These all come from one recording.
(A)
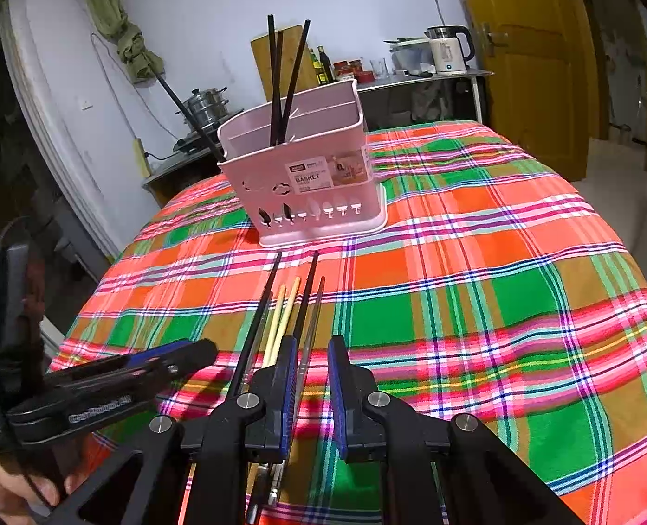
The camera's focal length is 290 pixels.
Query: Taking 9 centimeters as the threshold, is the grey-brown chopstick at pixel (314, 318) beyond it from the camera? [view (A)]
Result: Yes.
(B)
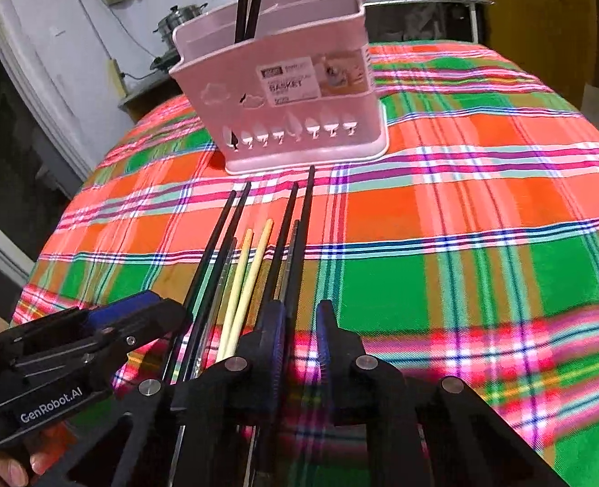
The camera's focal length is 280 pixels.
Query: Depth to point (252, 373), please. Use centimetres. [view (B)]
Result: 7.5 centimeters.
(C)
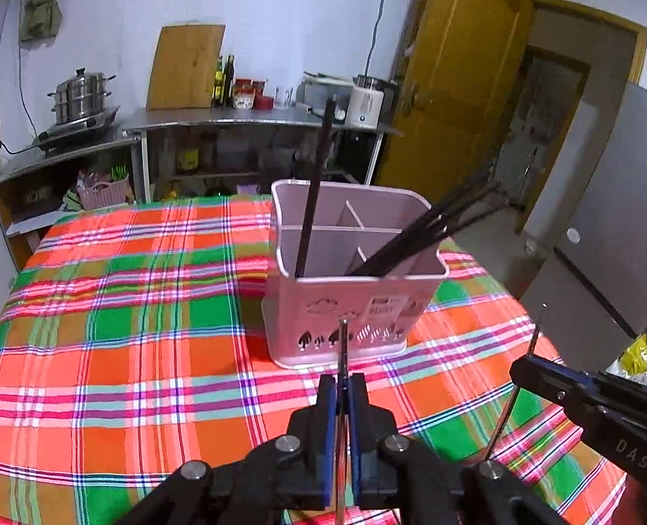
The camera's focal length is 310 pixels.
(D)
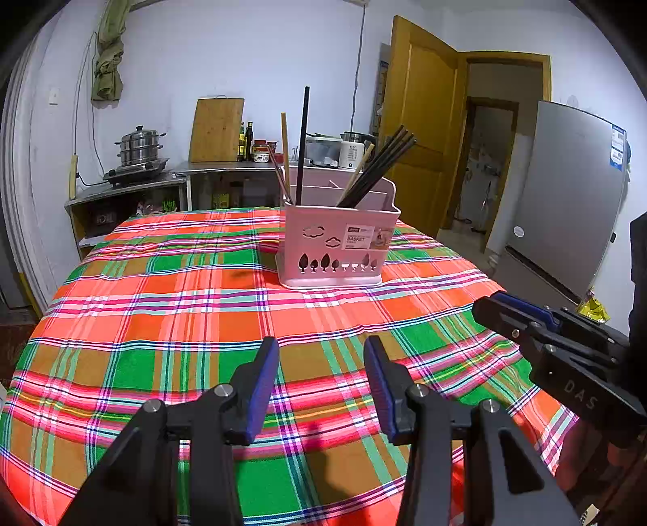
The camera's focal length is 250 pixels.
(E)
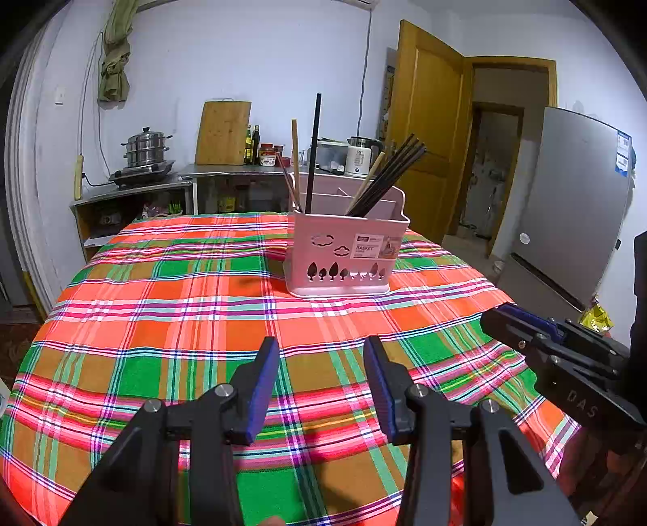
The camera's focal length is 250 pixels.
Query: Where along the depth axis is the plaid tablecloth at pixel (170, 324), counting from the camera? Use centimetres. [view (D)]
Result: 22.5 centimeters.
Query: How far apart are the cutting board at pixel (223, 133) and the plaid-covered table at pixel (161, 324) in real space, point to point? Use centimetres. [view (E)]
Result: 148.5 centimeters.
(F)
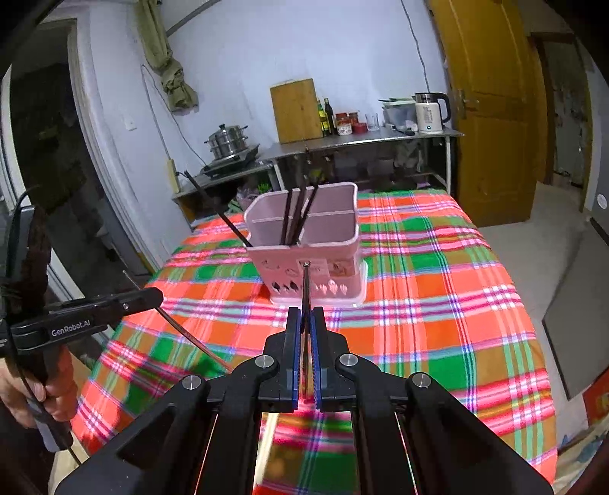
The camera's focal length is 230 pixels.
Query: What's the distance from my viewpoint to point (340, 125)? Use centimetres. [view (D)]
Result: 157.7 centimeters.
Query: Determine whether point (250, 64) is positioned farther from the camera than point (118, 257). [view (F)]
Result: No.
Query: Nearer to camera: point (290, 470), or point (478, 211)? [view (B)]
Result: Point (290, 470).
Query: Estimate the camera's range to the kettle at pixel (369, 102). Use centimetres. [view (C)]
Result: 117.7 centimeters.
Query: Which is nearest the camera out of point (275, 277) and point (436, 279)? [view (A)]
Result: Point (436, 279).
